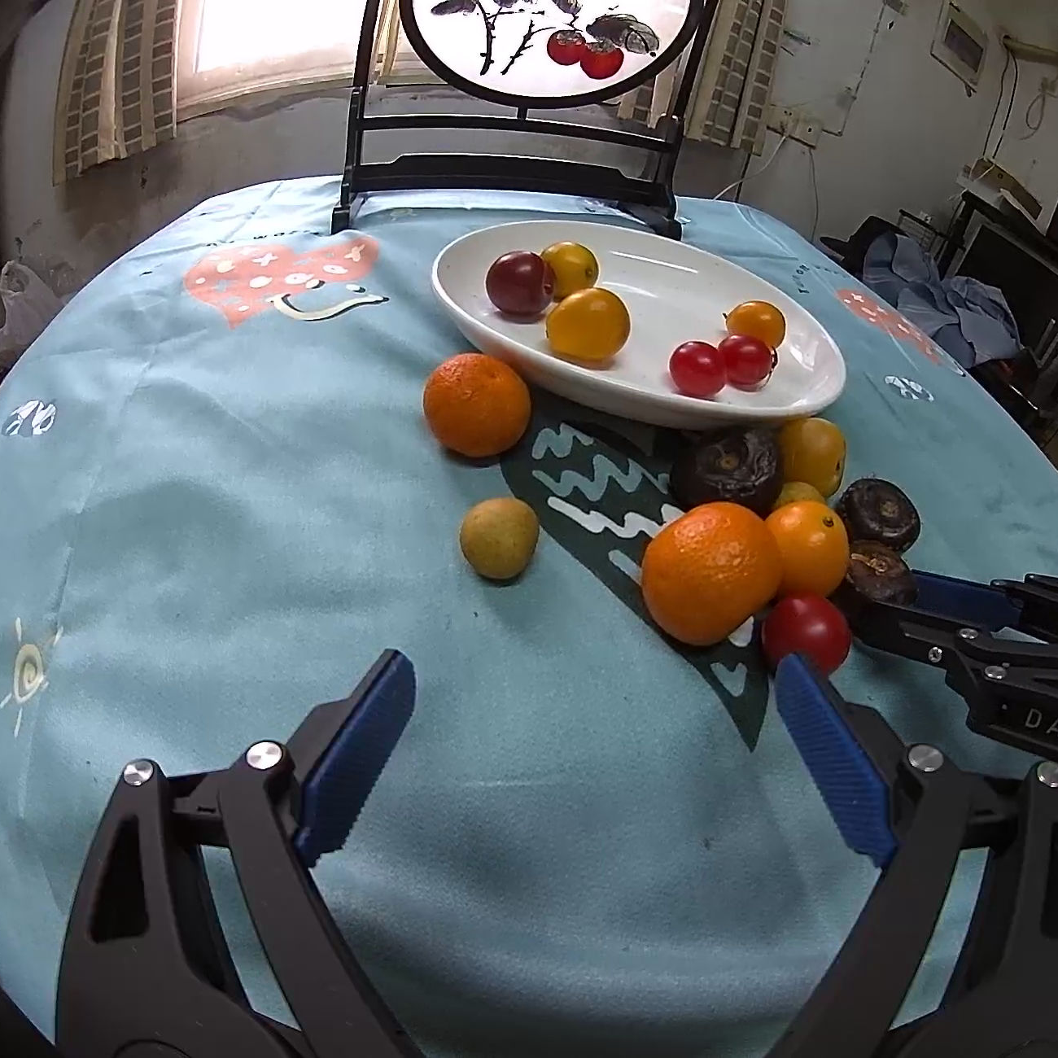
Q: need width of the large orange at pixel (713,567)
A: 1.8in.
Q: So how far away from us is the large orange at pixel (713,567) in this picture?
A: 5.5in.
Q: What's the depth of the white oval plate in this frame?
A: 14.0in.
